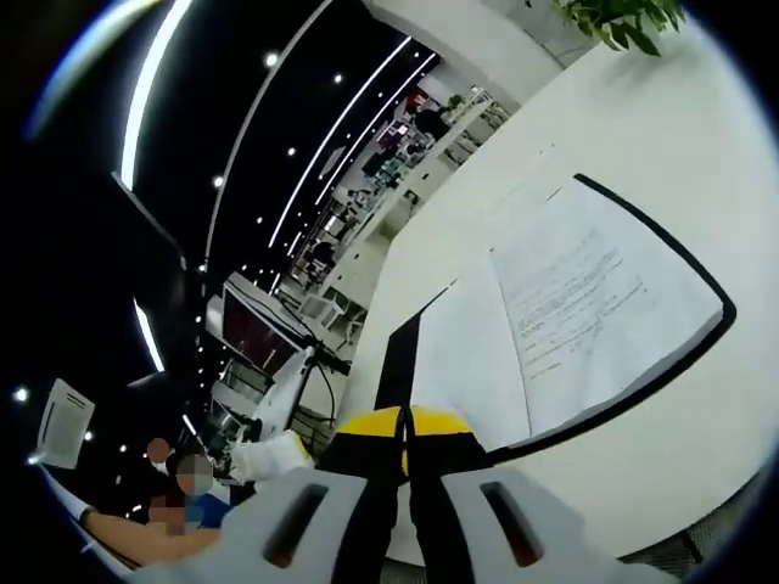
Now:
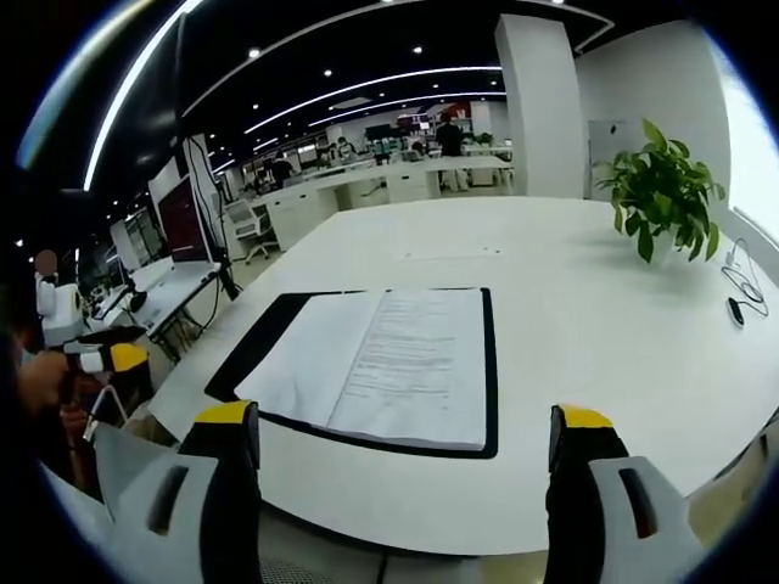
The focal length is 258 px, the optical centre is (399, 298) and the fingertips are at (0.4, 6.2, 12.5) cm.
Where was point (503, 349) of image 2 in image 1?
[646, 203]
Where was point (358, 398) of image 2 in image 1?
[549, 372]
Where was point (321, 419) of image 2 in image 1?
[520, 431]
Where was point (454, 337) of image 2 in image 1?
[594, 229]
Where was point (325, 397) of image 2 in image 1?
[507, 400]
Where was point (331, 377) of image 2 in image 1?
[500, 373]
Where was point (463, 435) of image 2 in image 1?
[699, 315]
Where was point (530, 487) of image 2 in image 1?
out of view
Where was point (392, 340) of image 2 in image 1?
[536, 283]
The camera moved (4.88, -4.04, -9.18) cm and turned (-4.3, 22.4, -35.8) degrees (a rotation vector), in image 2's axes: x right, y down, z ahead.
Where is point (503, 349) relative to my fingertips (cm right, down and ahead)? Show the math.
Same point in image 1: (646, 203)
Lens distortion: too large to triangulate
Depth ≈ 34.5 cm
Right of the camera ≈ 14.9 cm
Down from the camera ≈ 7.4 cm
From the fingertips = (right, down, depth) - fingertips = (14.9, 7.4, 34.5) - (0.4, 6.2, 12.5) = (14.5, 1.2, 22.0) cm
Between the fingers? no
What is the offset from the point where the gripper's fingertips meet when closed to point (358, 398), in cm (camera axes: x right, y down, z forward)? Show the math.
Same point in image 1: (549, 372)
Lens distortion: too large to triangulate
Depth ≈ 30.9 cm
Right of the camera ≈ -5.3 cm
Down from the camera ≈ 12.8 cm
From the fingertips = (right, down, depth) - fingertips = (-5.3, 12.8, 30.9) - (0.4, 6.2, 12.5) = (-5.7, 6.6, 18.4) cm
Between the fingers? no
